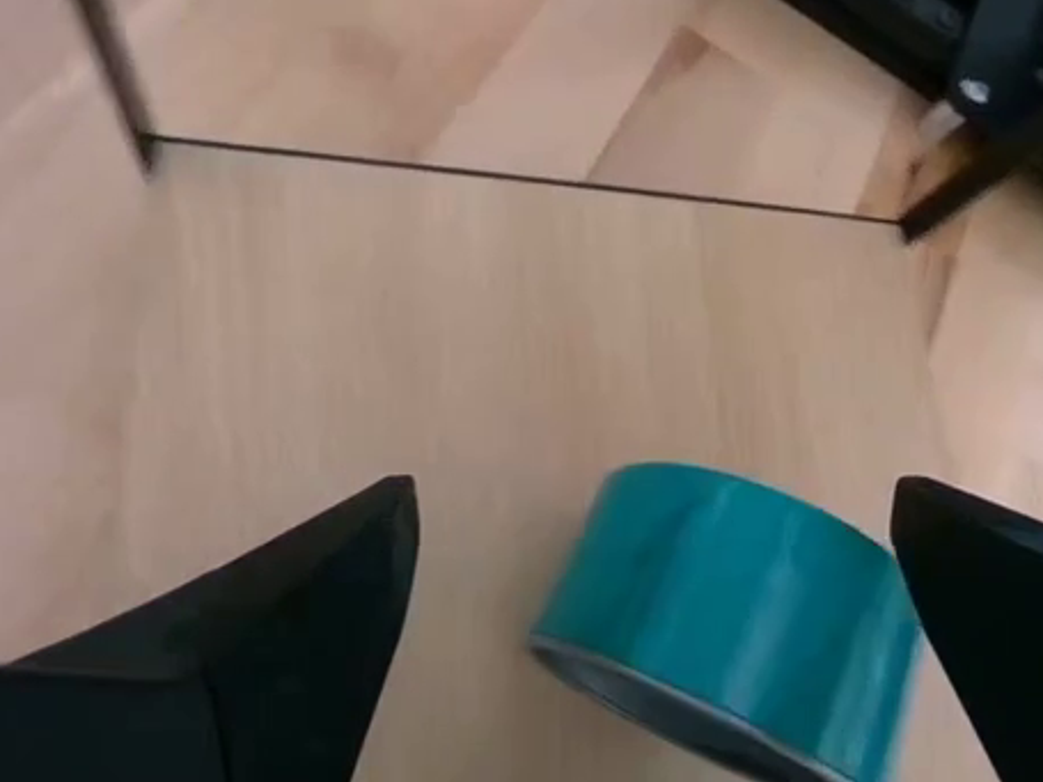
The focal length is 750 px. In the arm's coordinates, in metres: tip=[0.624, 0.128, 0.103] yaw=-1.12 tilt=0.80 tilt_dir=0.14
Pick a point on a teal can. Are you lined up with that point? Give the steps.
Teal can: pixel (727, 613)
Going straight down, the gripper lands at: (634, 521)
Gap right in the image ≈ 0.010 m
Gap up in the image ≈ -0.015 m
Image right, in the arm's axes = (cos(yaw), sin(yaw)) = (cos(-1.12), sin(-1.12)) = (0.436, -0.900)
Image up, in the arm's axes = (-sin(yaw), cos(yaw)) = (0.900, 0.436)
Move = gap right · image right + gap up · image up = 0.010 · (0.436, -0.900) + (-0.015) · (0.900, 0.436) = (-0.009, -0.016) m
Target = tip + move = (0.624, 0.128) + (-0.009, -0.016) = (0.615, 0.112) m
Length of the move = √((-0.009)² + (-0.016)²) = 0.018 m
Lined up (within 0.02 m)? 0.018 < 0.02, so yes
